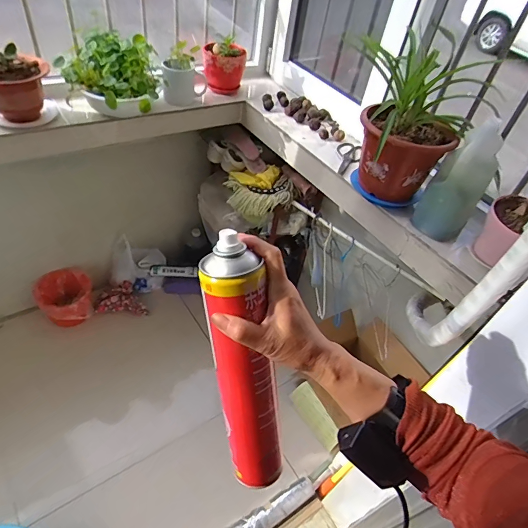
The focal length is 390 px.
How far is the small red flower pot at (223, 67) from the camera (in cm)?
134.3
